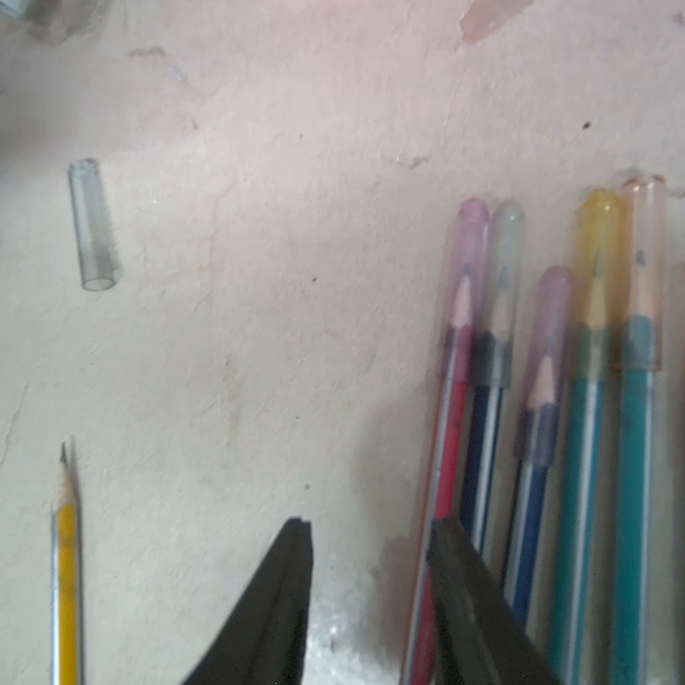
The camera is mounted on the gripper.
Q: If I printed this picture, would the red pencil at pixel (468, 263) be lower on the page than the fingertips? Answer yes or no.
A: no
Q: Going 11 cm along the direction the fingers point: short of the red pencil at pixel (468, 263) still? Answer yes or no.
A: no
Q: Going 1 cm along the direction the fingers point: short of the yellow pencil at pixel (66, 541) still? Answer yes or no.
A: yes
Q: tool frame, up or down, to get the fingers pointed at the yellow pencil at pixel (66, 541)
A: down
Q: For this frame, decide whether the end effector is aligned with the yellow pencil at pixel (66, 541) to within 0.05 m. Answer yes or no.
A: no
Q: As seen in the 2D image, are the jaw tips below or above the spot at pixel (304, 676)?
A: above
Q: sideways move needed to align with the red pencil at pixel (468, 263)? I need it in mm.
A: 27 mm to the right
